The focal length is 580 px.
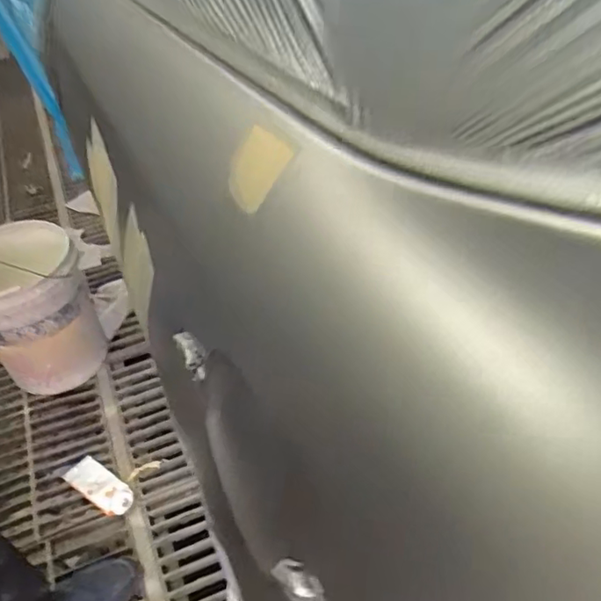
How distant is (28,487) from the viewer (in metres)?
1.263

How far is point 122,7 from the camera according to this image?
562 mm

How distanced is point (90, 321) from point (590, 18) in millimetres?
1498

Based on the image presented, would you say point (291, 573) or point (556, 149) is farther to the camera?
point (291, 573)

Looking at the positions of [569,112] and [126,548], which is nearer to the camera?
[569,112]

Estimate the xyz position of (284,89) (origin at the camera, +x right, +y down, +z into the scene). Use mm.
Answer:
(-8, -103, 293)

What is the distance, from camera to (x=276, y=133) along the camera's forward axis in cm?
29.6

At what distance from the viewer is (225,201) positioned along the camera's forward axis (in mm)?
333

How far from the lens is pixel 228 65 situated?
13.86 inches

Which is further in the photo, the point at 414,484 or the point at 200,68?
the point at 200,68

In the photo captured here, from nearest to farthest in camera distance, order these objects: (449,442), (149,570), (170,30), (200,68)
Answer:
(449,442) < (200,68) < (170,30) < (149,570)

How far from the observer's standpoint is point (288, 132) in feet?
0.938

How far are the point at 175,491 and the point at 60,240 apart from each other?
0.653m

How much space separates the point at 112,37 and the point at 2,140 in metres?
2.189

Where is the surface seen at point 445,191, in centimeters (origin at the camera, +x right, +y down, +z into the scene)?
(4.8, -3.6, 19.9)

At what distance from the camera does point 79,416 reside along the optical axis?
4.717 feet

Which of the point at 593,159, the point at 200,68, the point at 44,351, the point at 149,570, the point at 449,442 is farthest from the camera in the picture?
the point at 44,351

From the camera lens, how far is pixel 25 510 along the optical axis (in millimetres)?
1230

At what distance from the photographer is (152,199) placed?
17.98 inches

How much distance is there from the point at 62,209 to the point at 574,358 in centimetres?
218.4

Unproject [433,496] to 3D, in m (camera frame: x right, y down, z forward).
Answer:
(0.057, 0.084, 0.244)

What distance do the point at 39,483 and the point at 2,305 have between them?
1.347ft

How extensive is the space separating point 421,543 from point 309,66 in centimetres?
21.9
